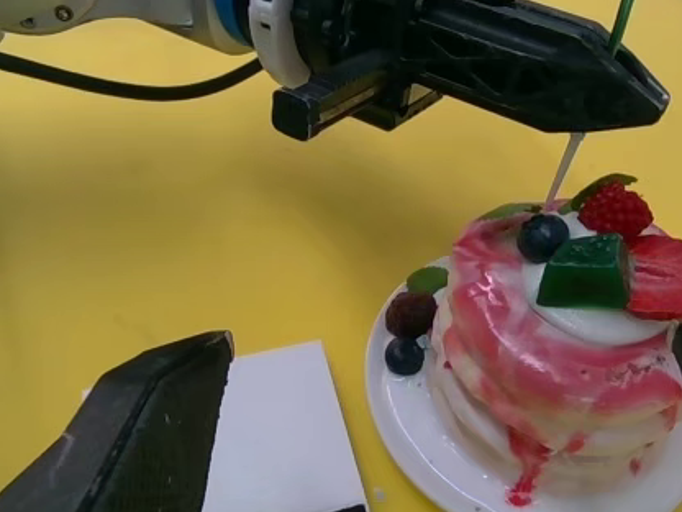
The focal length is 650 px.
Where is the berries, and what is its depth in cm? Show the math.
Position in the image: (541, 237)
Edge pixels: (520, 251), (565, 221)
Apparent size = √((565 - 520)² + (251 - 221)²) = 54 px
Actual size ≈ 1.5 cm
Distance = focal length × actual size / apparent size = 650 × 1.5 / 54 = 18.1 cm
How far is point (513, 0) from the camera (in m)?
0.183
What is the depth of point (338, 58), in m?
0.189
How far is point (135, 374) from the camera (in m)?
0.076
